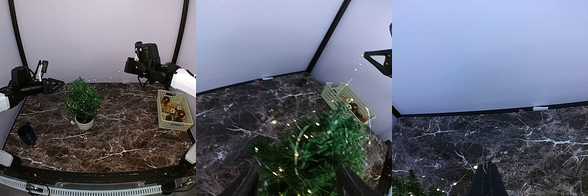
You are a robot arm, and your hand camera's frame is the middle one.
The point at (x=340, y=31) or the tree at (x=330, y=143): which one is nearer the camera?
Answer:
The tree at (x=330, y=143).
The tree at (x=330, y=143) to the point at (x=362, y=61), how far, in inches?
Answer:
Roughly 29.3 inches.
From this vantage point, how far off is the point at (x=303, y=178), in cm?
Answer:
Roughly 14.7 centimetres.
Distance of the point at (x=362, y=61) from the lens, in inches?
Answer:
Roughly 29.2 inches.
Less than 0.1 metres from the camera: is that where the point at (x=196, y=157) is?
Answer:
Nope.
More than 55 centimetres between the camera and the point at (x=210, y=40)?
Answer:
Nope.
